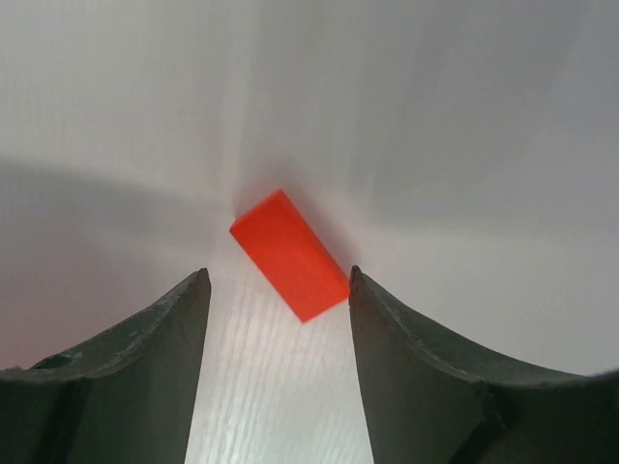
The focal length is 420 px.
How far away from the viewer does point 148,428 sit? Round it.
About 0.08 meters
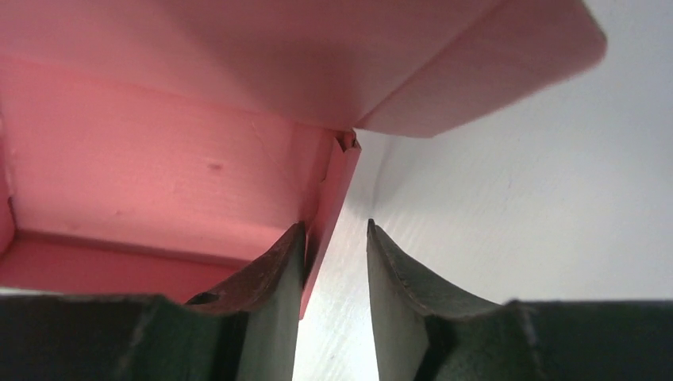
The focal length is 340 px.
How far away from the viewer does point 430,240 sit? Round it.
About 0.17 meters
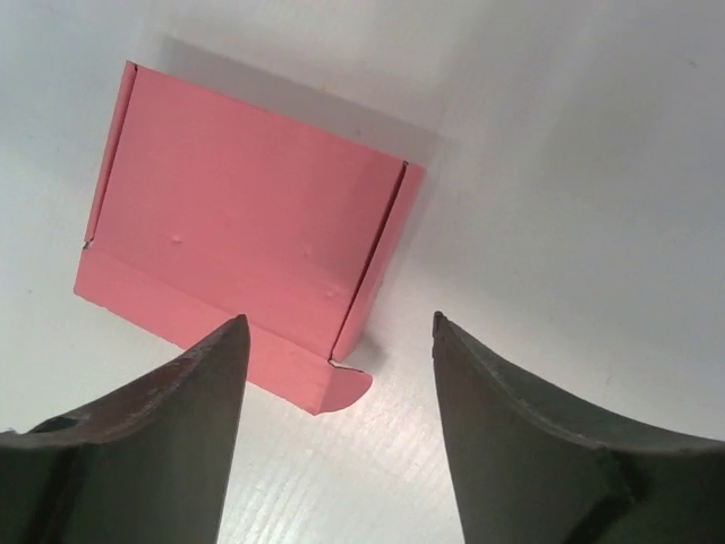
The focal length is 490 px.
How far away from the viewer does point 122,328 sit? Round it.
About 0.24 meters
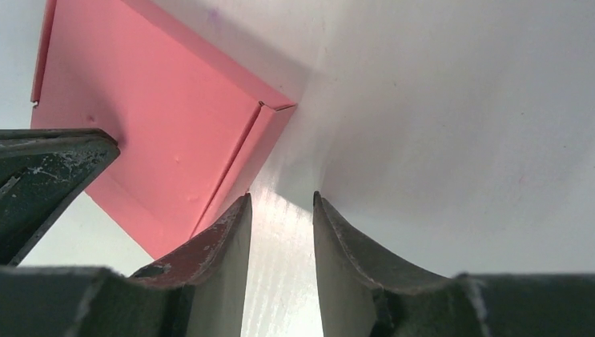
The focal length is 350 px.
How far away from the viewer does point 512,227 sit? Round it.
About 0.12 meters
